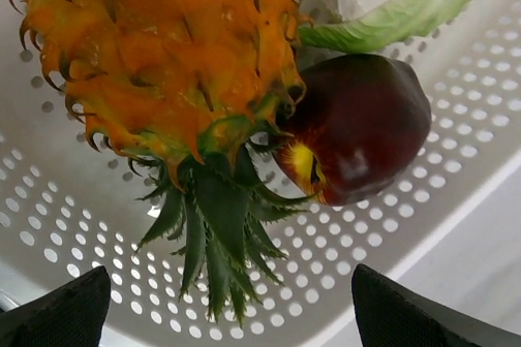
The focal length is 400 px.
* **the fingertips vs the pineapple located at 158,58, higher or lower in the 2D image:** Lower.
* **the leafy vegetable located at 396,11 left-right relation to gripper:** Right.
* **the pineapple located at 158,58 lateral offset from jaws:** Left by 19 mm.
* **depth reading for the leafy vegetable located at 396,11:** 163 mm.
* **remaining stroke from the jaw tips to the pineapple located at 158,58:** 25 mm.
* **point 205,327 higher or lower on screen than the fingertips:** Lower.
